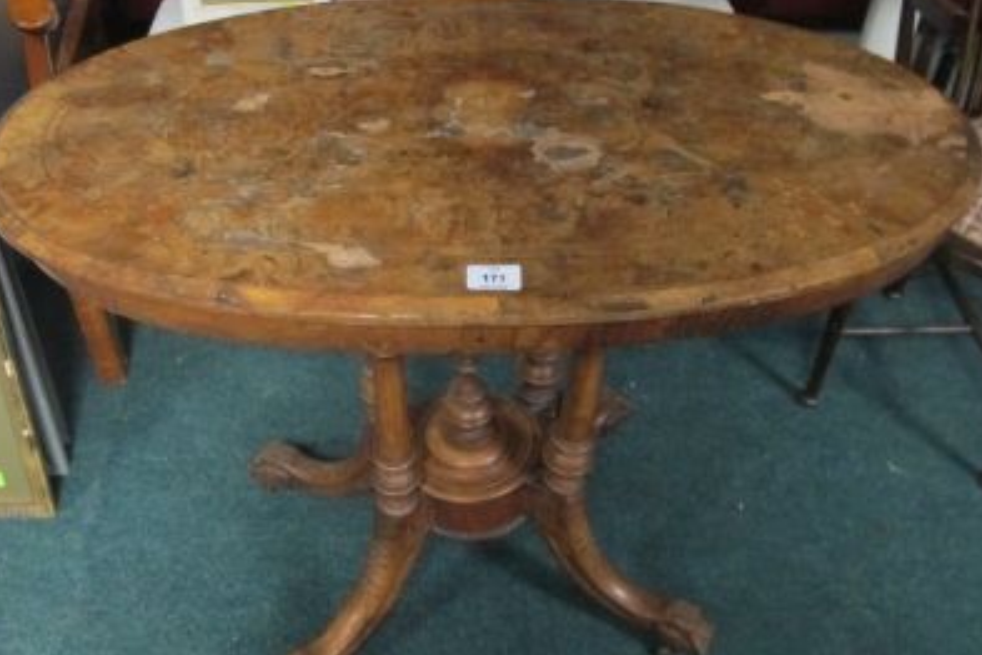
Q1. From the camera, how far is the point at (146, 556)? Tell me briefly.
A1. I'd estimate 2.02 metres.

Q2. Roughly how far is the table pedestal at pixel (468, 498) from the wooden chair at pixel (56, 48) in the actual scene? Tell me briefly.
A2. Around 0.94 metres.

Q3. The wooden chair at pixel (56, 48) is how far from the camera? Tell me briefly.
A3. Looks like 2.19 metres.

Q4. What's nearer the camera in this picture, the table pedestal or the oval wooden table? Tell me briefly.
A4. The oval wooden table is the nearer one.

